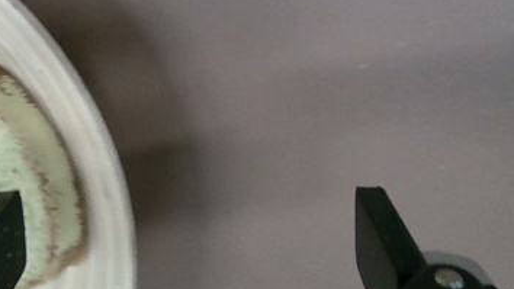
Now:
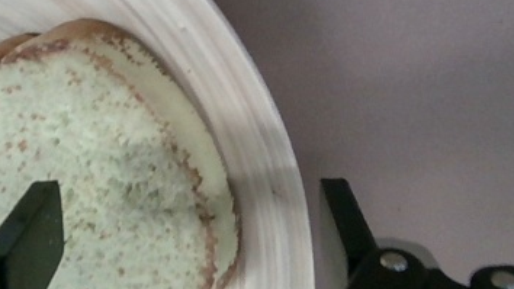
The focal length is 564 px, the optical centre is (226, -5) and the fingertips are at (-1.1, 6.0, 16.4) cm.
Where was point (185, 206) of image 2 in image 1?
[36, 200]
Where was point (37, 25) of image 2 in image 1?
out of view
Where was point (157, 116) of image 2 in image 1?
[16, 134]
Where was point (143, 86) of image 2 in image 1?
[8, 111]
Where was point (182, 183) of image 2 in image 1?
[33, 182]
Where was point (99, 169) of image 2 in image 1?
out of view
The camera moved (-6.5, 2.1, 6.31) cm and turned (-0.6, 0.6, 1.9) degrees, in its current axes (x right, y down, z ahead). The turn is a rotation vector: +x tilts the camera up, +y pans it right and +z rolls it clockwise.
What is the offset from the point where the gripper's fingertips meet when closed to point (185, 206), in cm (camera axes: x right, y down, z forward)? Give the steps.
In image 1: (36, 200)
Lens distortion: small
Without the rotation = (36, 200) rotated by (0.6, -0.6, -1.9) degrees = (37, 200)
Parallax in x = 37 - 185 = -148 px
Pixels from centre = 37 - 226 = -189 px
Depth = (focal length · move right - pixels from centre · move ahead) / parallax = (564 · (-6.5) - (-189) · 6.31) / (-148) = (-3666 - (-1192.59)) / (-148) = -2473.41 / (-148) = 16.7 cm
Right of the camera = (x - centre x) · depth / focal length = (185 - 226) · 16.7 / 564 = -1.2 cm
Down from the camera = (y - centre y) · depth / focal length = (206 - (-5)) · 16.7 / 564 = 6.2 cm
Offset = (right, down, depth) - fingertips = (-1.2, 6.2, 16.7) - (-1.1, 6.0, 16.4) = (-0.1, 0.2, 0.3) cm
Would the fingertips close on that exact spot? yes
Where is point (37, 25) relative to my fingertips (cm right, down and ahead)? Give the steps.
In image 1: out of view, so can't triangulate
Estimated depth ≈ 18.9 cm
Right of the camera = (x - centre x) · depth / focal length = (37 - 226) · 18.9 / 564 = -6.3 cm
Down from the camera = (y - centre y) · depth / focal length = (25 - (-5)) · 18.9 / 564 = 1.0 cm
Offset = (right, down, depth) - fingertips = (-6.3, 1.0, 18.9) - (-1.1, 6.0, 16.4) = (-5.2, -5.0, 2.5) cm
Would the fingertips close on that exact spot? no
